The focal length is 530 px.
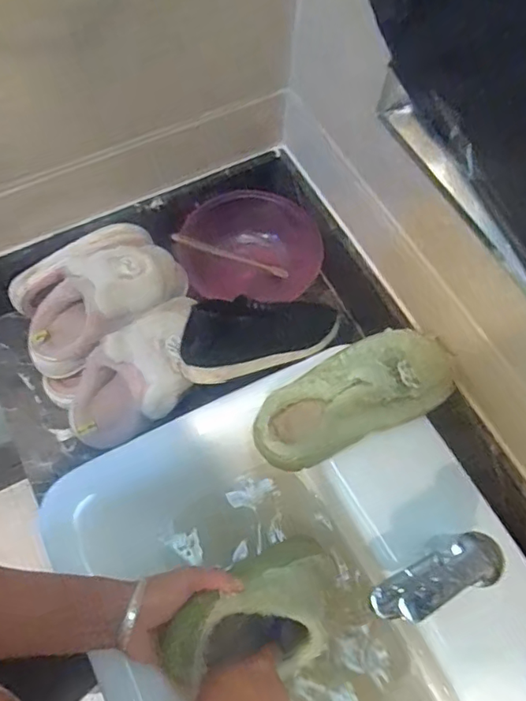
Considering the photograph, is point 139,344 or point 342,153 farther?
point 342,153

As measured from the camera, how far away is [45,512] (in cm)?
54.2

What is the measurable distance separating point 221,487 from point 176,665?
0.21m

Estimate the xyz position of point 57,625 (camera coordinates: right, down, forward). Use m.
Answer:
(-0.163, 0.218, 0.394)

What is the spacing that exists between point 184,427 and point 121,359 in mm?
105

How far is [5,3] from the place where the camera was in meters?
0.48

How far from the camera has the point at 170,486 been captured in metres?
0.59

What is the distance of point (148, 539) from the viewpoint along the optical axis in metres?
0.57

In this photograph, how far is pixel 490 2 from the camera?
0.38 meters

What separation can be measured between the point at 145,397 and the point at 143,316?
0.333 ft

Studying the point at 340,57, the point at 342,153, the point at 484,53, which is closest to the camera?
the point at 484,53

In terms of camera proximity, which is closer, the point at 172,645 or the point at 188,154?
the point at 172,645

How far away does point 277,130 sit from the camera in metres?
0.77

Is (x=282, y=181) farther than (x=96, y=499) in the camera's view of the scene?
Yes

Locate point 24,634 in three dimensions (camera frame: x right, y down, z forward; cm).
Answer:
(-18.3, 21.8, 38.0)

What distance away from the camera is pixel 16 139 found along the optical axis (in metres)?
0.56

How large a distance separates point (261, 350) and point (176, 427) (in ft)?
0.43

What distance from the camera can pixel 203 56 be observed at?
0.63 m

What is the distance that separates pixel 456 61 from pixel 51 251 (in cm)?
50.9

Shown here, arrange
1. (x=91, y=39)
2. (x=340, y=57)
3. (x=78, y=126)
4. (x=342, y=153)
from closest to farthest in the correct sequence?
(x=91, y=39) → (x=78, y=126) → (x=340, y=57) → (x=342, y=153)

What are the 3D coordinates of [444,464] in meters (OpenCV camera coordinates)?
(0.201, 0.129, 0.588)

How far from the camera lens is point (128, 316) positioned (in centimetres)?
63.3

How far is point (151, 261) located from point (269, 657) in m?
0.46
